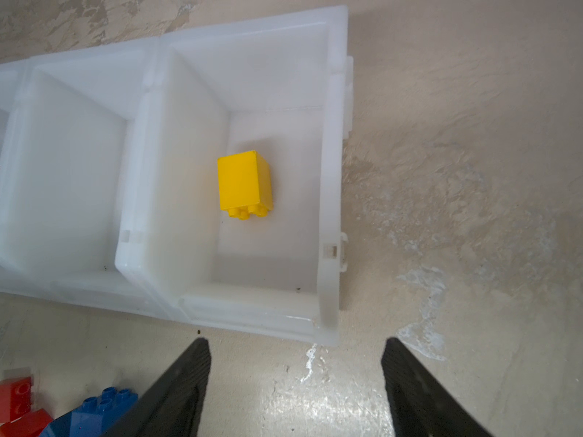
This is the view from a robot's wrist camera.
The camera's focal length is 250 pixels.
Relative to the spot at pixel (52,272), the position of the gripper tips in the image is lower.
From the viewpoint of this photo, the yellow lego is 18.3 cm away.
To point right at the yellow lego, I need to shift 3.7 cm left and 3.4 cm up.
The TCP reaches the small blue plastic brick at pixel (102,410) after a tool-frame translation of 15.4 cm left, 13.3 cm down and 5.0 cm forward.
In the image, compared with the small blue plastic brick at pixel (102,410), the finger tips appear higher.
